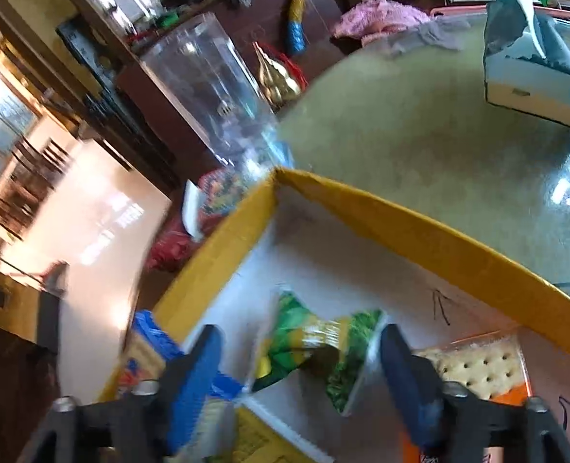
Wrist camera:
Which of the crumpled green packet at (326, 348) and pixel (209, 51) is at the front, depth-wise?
The crumpled green packet at (326, 348)

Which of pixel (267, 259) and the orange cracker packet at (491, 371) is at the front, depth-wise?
The orange cracker packet at (491, 371)

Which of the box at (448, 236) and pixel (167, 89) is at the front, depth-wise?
The box at (448, 236)

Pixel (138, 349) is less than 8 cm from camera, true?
No

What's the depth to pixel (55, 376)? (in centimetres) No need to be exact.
About 142 cm

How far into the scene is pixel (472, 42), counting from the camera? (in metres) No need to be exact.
About 0.23 m

